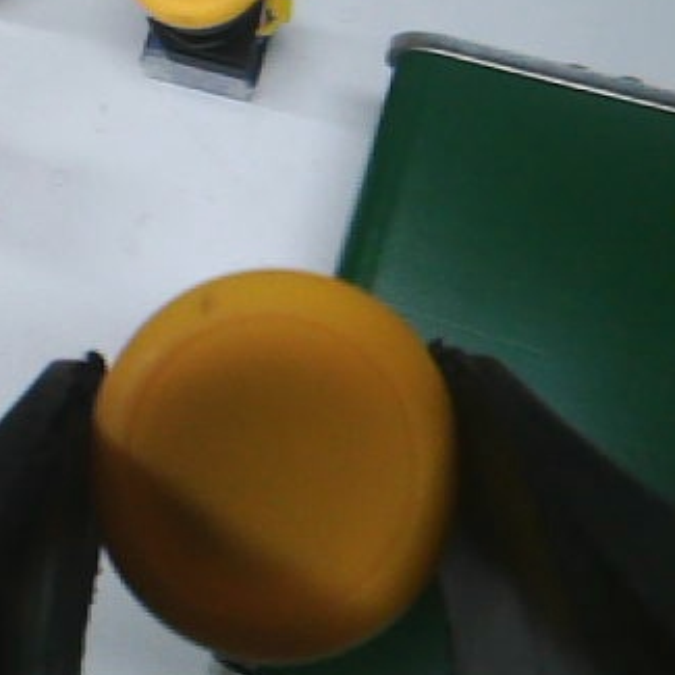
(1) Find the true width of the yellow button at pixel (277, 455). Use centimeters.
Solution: 3.8
